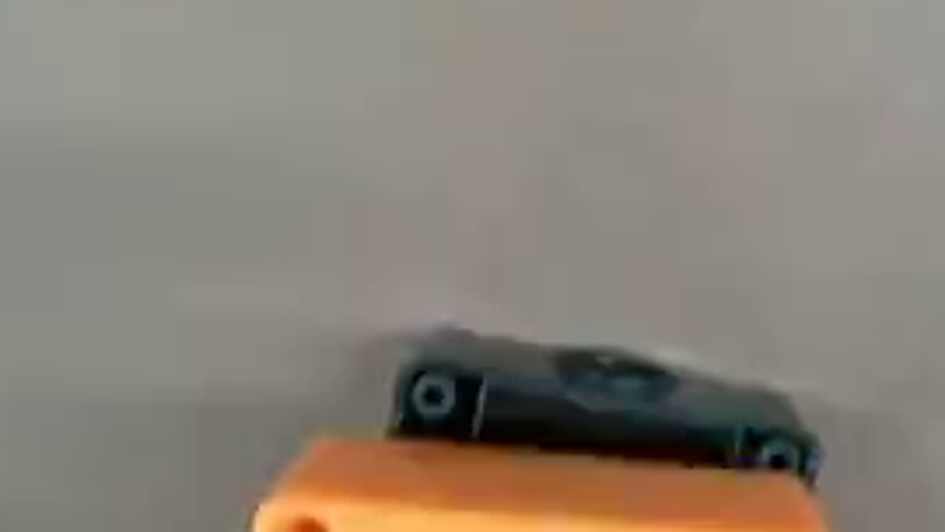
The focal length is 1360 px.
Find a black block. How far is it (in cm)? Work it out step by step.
Pixel: (607, 400)
Opposite edges: (398, 380), (811, 430)
Span in pixels = √((811 - 398)² + (430 - 380)²) = 416 px
Real span ≈ 6.8 cm
Depth = focal length × real span / span in pixels = 1360 × 6.8 / 416 = 22.2 cm
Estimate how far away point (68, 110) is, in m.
0.24
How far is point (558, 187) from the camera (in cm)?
24.7
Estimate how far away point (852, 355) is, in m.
0.25
